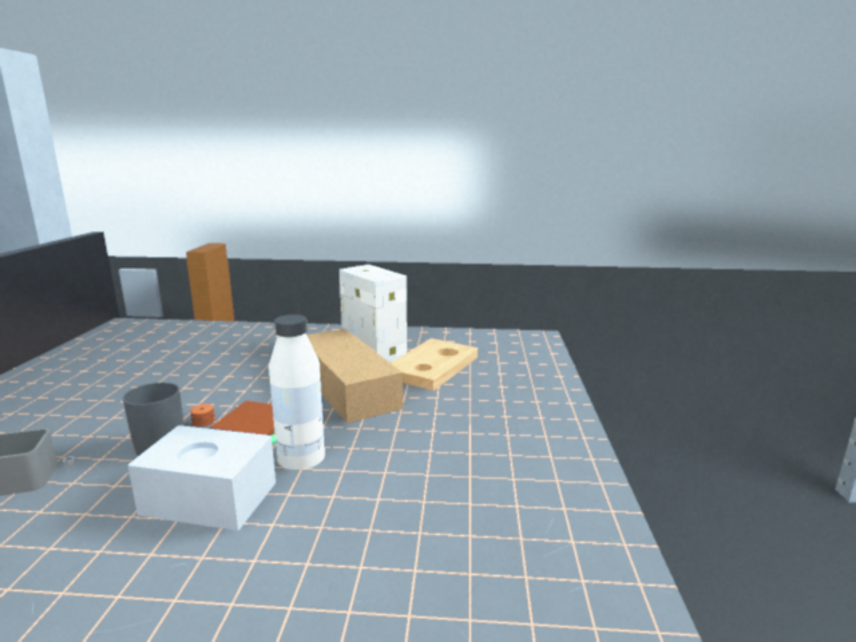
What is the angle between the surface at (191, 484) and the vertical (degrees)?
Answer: 0
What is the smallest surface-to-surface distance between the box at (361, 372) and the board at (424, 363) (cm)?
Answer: 1.9
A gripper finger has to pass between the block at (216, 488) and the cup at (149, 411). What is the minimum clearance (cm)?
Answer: 4.0
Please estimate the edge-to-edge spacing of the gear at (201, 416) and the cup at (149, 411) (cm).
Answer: 2.0
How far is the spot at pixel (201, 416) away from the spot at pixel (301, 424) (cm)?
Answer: 16.4
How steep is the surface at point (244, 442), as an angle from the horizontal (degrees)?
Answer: 0
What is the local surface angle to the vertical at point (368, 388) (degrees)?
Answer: 0
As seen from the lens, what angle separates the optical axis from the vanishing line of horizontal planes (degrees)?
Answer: 18
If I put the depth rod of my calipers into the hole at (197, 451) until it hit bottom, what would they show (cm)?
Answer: 0.7
